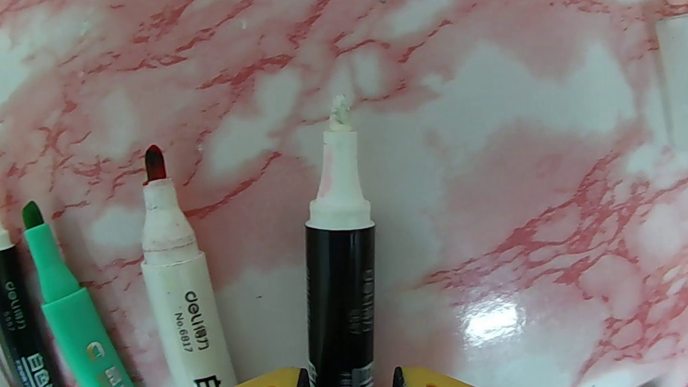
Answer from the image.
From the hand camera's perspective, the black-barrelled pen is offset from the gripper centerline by 0.8 inches up.
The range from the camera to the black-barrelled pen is 3.4 inches.
